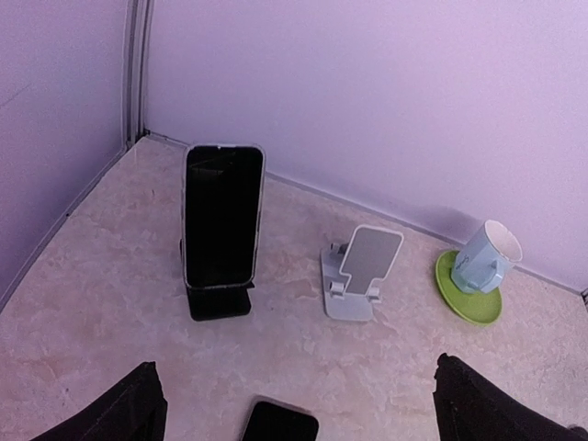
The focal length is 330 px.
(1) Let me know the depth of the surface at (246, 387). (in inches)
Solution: 12.0 inches
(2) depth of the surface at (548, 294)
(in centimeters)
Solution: 56.9 centimeters
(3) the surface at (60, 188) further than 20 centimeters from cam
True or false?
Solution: true
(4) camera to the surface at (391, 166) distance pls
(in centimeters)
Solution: 52.1 centimeters
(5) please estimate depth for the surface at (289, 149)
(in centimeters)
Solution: 53.6 centimeters
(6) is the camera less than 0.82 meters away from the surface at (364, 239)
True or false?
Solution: true
